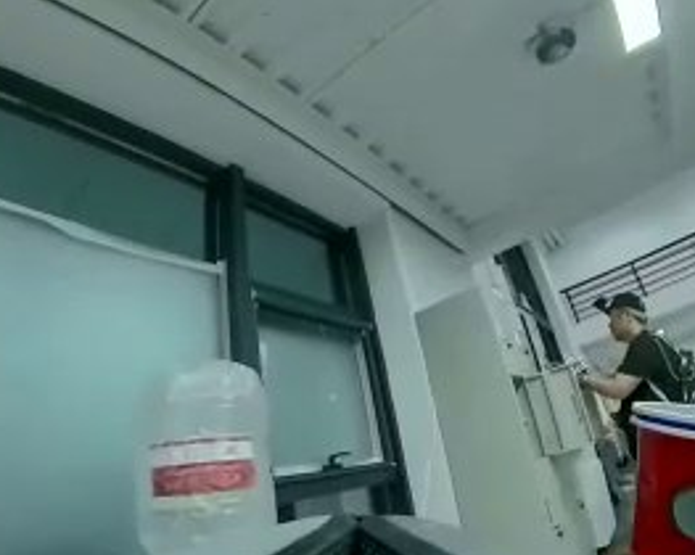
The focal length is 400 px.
Point (363,225) lies at roughly 271 centimeters from the camera.
The range from the camera to point (614,93) is 230 centimeters.
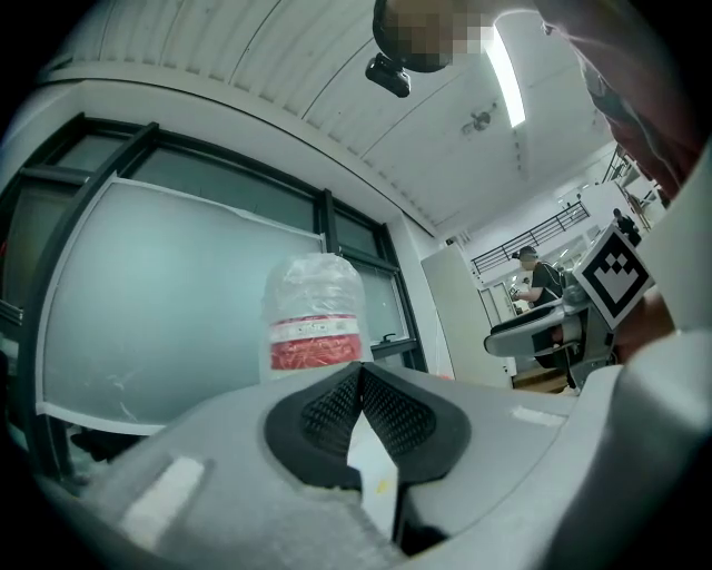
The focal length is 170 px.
Point (429,344) lies at roughly 156 centimeters from the camera.
The range from the camera to point (223,380) is 57 centimeters.
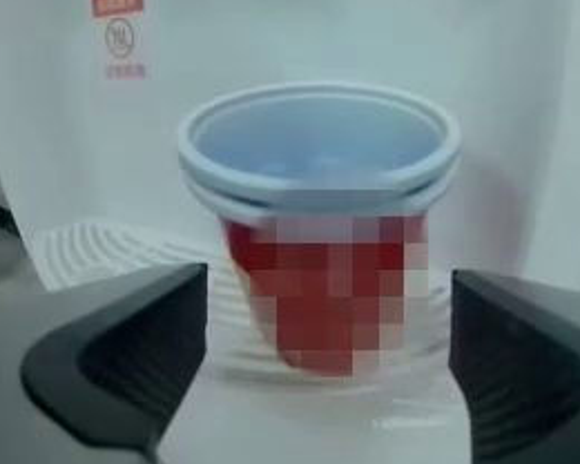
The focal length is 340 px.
Point (498,130) lies at roughly 10 centimeters from the camera.
The range from the camera to point (163,146) is 16 centimeters.
